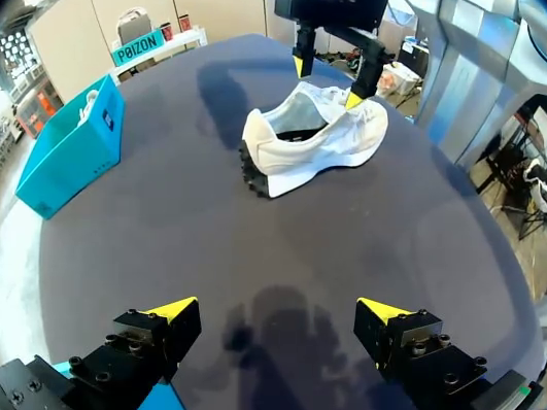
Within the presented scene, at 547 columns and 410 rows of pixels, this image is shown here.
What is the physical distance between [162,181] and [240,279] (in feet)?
0.761

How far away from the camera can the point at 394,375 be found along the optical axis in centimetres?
5.1

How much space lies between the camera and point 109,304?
0.245 meters

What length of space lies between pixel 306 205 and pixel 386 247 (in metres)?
0.132

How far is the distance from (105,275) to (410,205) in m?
0.519

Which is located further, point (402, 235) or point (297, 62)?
point (402, 235)

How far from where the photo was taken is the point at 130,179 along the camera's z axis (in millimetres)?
372

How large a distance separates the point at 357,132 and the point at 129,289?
0.425 meters

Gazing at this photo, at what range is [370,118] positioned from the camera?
1.051 feet

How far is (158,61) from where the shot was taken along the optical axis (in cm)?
147.1

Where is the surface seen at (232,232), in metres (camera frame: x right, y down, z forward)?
(-0.058, 0.038, 0.300)

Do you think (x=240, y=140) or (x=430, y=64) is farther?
(x=430, y=64)

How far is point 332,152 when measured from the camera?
0.301m

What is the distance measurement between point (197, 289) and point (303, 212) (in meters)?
0.182

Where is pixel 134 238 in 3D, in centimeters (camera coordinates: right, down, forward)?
(-22.9, 5.1, 30.3)

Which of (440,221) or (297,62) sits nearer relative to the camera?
(297,62)

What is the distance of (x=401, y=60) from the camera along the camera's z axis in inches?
70.48

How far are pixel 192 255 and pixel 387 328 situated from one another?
0.882 feet

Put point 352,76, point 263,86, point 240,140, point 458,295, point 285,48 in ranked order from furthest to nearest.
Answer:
point 352,76, point 285,48, point 263,86, point 240,140, point 458,295

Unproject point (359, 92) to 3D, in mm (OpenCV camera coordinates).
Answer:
(96, -130, 211)

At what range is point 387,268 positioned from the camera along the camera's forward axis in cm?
25.8

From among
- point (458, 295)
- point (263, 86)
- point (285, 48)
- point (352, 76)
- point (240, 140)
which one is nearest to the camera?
point (458, 295)

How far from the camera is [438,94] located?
514mm
